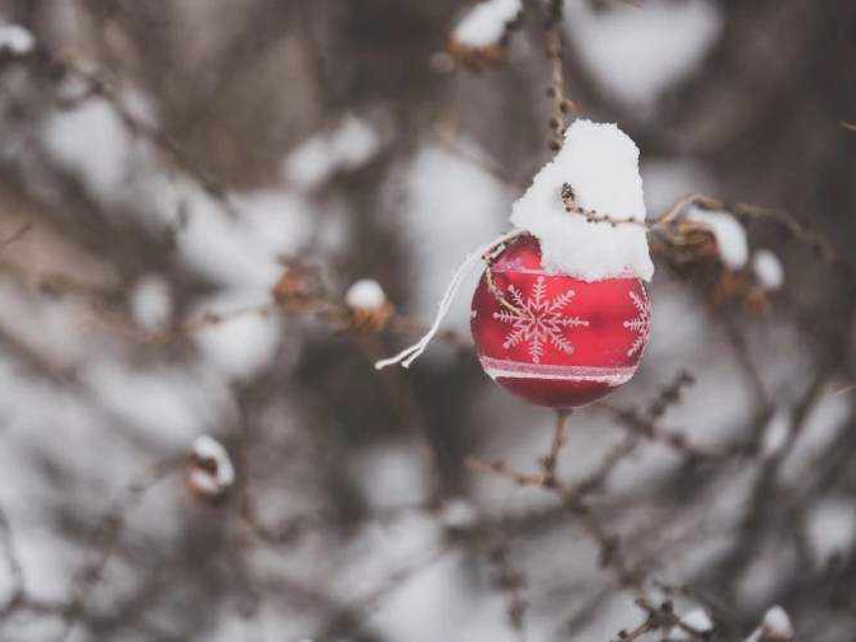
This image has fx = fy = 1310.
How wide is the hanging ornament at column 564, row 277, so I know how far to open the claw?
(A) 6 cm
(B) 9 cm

(A) 6 cm

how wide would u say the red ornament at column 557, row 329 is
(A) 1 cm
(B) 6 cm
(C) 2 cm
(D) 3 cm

(B) 6 cm

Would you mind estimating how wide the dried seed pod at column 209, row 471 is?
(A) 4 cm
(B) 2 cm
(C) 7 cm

(B) 2 cm

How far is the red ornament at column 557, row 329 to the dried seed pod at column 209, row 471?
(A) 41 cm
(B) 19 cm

(B) 19 cm

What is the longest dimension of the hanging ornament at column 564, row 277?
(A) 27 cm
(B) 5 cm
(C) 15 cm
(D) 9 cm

(D) 9 cm

